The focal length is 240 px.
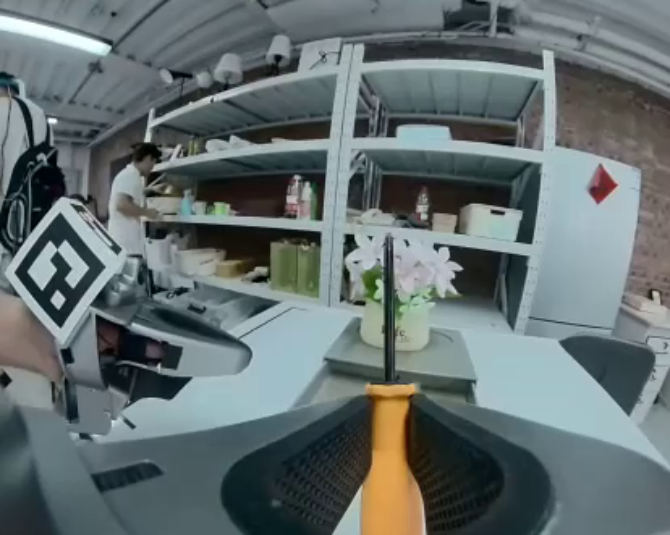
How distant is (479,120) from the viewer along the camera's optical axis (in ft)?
4.323

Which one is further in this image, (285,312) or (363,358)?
(285,312)

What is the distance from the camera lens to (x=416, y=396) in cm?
9.7

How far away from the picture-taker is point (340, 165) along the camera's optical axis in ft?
3.883

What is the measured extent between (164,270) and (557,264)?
8.996 ft

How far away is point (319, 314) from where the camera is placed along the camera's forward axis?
684 millimetres

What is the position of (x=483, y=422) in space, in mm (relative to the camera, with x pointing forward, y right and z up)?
(65, 49, -54)

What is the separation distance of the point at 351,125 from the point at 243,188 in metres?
1.444

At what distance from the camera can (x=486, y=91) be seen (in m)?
1.000

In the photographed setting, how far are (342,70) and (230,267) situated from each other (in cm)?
138.5

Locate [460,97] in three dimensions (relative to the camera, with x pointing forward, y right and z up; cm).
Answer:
(115.5, 68.7, 102.1)

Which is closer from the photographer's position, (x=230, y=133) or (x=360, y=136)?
(x=360, y=136)

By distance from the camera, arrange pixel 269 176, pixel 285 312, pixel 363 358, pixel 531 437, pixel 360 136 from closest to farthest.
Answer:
pixel 531 437, pixel 363 358, pixel 285 312, pixel 360 136, pixel 269 176

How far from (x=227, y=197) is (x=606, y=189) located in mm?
2836

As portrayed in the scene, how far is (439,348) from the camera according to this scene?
0.394 meters

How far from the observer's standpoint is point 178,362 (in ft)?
0.557

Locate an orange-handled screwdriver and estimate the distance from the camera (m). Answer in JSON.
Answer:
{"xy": [389, 487], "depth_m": 0.092}

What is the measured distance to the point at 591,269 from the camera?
30.38 inches
